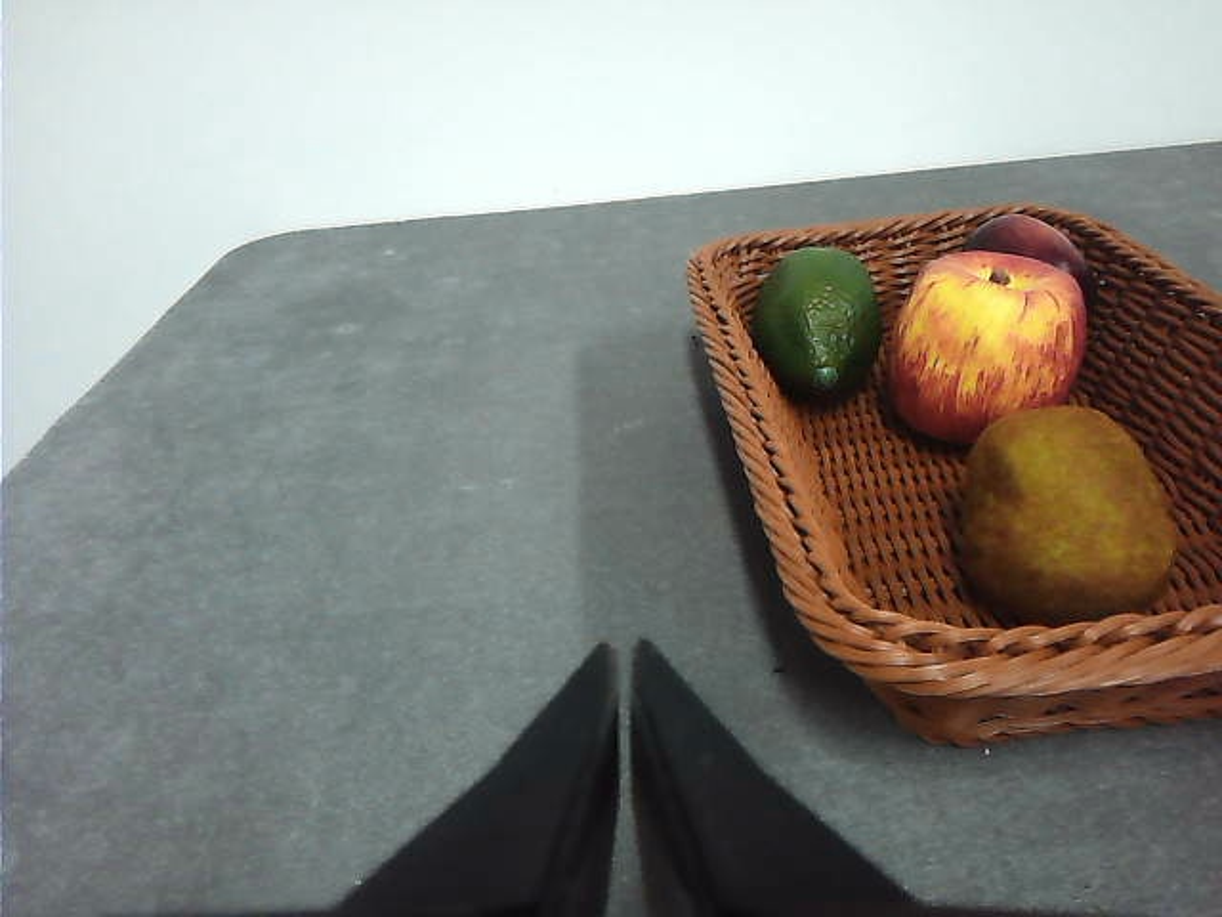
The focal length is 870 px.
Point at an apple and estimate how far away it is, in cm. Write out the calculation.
Pixel: (990, 325)
Opposite edges: (963, 442), (1010, 255)
Size in pixels = √((1010 - 963)² + (442 - 255)²) = 193 px
Real size ≈ 7.5 cm
Depth = focal length · real size / size in pixels = 870 · 7.5 / 193 = 33.8 cm
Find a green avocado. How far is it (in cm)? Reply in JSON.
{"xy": [816, 323], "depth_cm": 36.0}
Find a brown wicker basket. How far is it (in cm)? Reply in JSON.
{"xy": [854, 495], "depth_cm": 32.9}
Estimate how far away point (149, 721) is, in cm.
27.5
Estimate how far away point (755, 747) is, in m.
0.249
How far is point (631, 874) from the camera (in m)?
0.222
